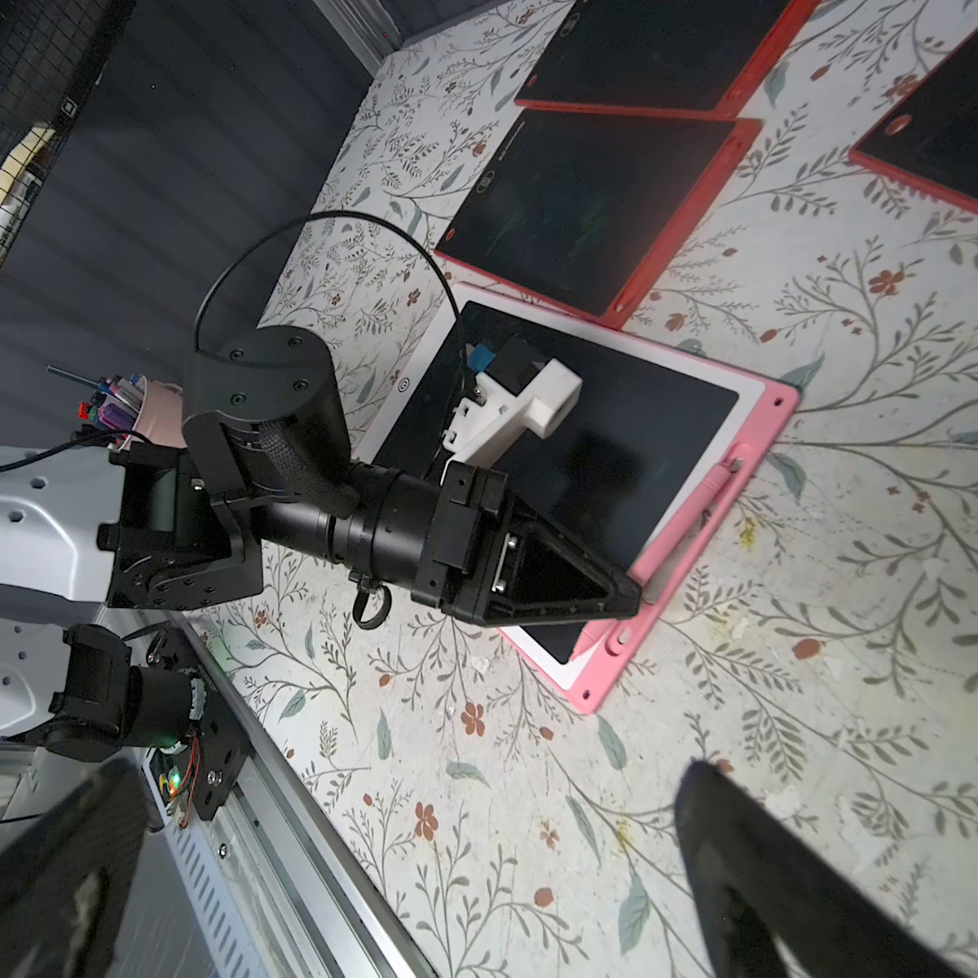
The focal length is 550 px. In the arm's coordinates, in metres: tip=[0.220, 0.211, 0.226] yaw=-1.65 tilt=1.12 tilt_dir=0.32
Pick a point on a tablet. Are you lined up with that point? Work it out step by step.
Tablet: pixel (651, 429)
Spot straight below the gripper: (722, 809)
Gap right in the image ≈ 0.008 m, after correcting for the viewing angle (in raw pixels, the point is left of the landing spot)
Gap up in the image ≈ 0.178 m
Image right, in the arm's axes = (cos(yaw), sin(yaw)) = (cos(-1.65), sin(-1.65)) = (-0.079, -0.997)
Image up, in the arm's axes = (-sin(yaw), cos(yaw)) = (0.997, -0.079)
Move = gap right * image right + gap up * image up = 0.008 * (-0.079, -0.997) + 0.178 * (0.997, -0.079) = (0.177, -0.022) m
New position = tip + move = (0.220, 0.211) + (0.177, -0.022) = (0.397, 0.189) m
Length of the move = sqrt(0.177^2 + (-0.022)^2) = 0.178 m
Lined up (within 0.02 m)? 0.178 >= 0.02, so no
